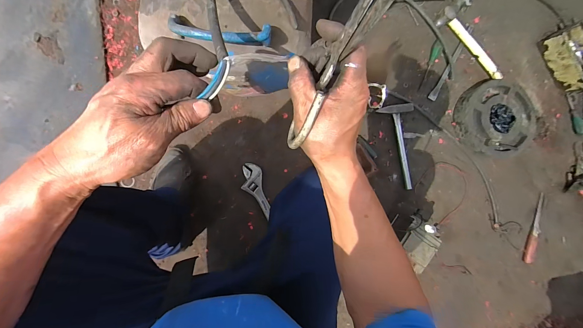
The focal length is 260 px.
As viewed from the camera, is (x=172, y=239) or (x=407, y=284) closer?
(x=407, y=284)

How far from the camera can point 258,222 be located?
717mm

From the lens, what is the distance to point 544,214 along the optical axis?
0.844 meters

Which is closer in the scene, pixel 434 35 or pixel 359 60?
pixel 359 60

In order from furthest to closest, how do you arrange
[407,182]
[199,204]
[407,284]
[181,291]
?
1. [407,182]
2. [199,204]
3. [181,291]
4. [407,284]

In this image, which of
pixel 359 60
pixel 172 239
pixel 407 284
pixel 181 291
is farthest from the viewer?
pixel 172 239

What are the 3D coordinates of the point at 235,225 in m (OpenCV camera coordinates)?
(-0.151, 0.166, 0.702)

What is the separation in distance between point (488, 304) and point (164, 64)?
1093mm

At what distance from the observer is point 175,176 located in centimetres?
63.3

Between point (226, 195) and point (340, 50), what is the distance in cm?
56.0

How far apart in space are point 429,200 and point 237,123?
0.641 m

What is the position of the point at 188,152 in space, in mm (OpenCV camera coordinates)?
(-269, -29, 679)

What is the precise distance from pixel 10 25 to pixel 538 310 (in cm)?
164.3

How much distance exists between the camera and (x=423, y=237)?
2.192ft

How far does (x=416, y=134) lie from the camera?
31.42 inches

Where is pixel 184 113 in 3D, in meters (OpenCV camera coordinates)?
(-0.088, -0.041, 0.216)

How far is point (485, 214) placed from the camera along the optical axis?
82.7 cm

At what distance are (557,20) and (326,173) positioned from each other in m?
1.047

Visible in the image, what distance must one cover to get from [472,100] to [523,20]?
34.3cm

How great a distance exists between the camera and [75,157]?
0.603 ft

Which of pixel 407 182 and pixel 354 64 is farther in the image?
pixel 407 182

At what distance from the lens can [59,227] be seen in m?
0.208

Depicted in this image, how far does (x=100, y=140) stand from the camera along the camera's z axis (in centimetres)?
18.3
